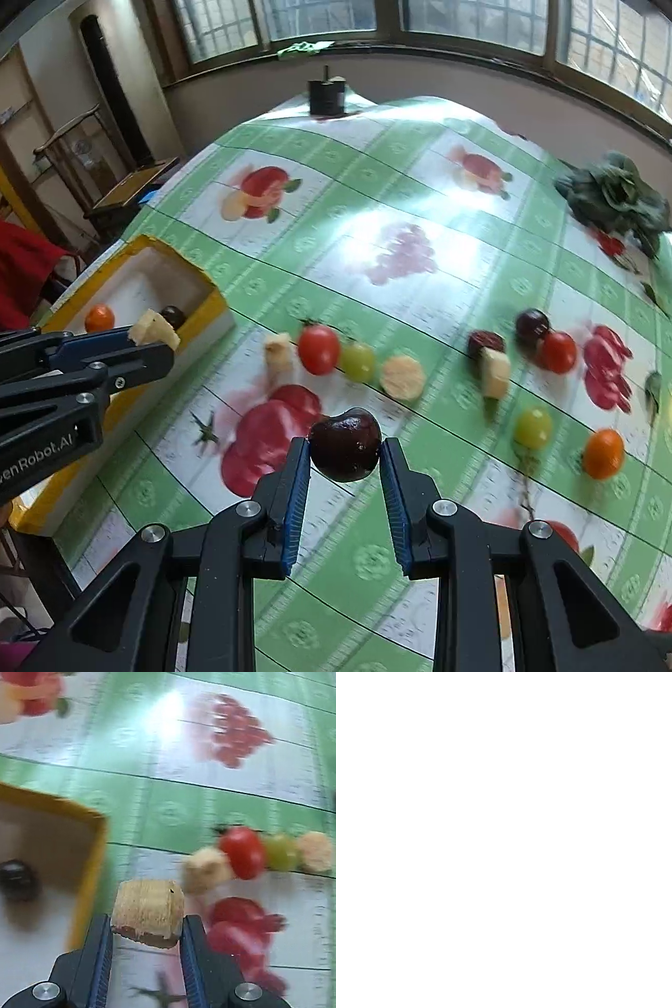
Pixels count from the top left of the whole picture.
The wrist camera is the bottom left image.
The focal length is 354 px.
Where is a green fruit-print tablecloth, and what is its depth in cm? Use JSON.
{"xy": [148, 754], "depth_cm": 27.2}
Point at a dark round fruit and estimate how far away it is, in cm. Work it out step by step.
Location: (17, 880)
Endpoints: (11, 859), (24, 904)
Size in pixels = sqrt((24 - 11)**2 + (904 - 859)**2) = 47 px
Actual size ~ 2.8 cm
Distance from the camera = focal length * actual size / size in pixels = 354 * 2.8 / 47 = 21.1 cm
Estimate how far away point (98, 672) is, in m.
0.297
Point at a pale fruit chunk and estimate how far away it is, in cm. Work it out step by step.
Location: (148, 918)
Endpoints: (115, 902), (182, 918)
Size in pixels = sqrt((182 - 115)**2 + (918 - 902)**2) = 69 px
Actual size ~ 2.3 cm
Distance from the camera = focal length * actual size / size in pixels = 354 * 2.3 / 69 = 11.8 cm
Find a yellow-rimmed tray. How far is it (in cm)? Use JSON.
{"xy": [94, 858], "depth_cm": 18.3}
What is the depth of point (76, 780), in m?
0.256
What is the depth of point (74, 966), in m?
0.089
